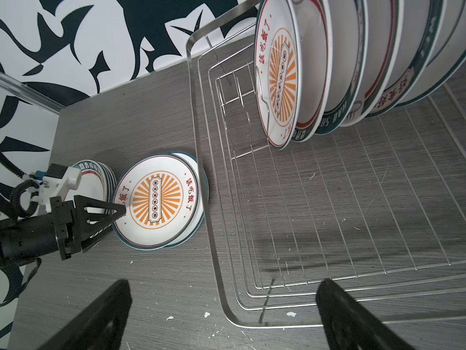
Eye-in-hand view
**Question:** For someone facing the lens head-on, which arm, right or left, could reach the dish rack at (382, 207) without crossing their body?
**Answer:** left

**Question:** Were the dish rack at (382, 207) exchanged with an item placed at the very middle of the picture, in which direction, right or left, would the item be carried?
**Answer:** right

